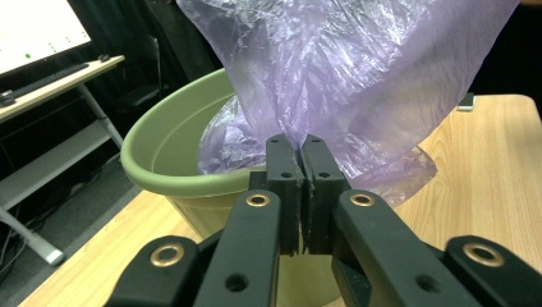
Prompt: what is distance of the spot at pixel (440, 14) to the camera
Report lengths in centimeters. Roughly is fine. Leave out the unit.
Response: 13

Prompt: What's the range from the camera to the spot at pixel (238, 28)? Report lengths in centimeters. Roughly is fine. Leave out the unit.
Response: 14

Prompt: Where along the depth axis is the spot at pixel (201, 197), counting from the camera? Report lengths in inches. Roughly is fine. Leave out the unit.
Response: 6

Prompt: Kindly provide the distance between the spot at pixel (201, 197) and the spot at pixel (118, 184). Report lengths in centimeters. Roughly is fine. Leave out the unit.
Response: 202

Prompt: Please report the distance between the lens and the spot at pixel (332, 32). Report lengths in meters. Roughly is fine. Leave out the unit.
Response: 0.14

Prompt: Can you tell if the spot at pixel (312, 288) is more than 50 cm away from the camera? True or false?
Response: false

